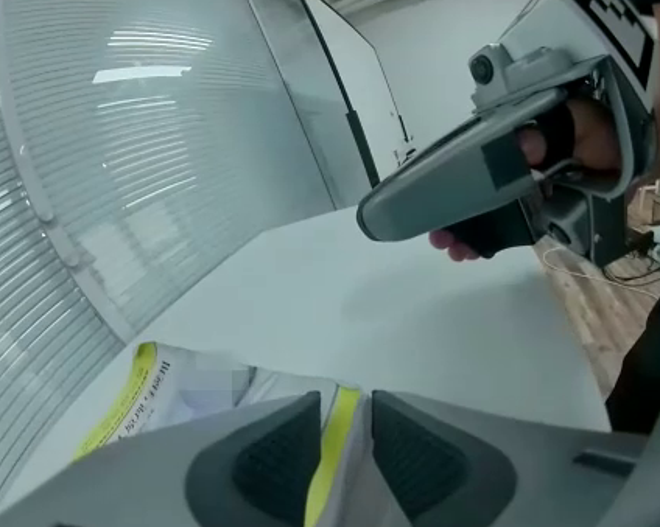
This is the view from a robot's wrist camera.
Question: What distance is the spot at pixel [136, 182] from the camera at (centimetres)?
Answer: 43.1 cm

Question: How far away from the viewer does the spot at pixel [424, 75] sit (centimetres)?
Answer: 162.6 cm

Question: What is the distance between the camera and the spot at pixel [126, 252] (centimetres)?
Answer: 40.6 cm

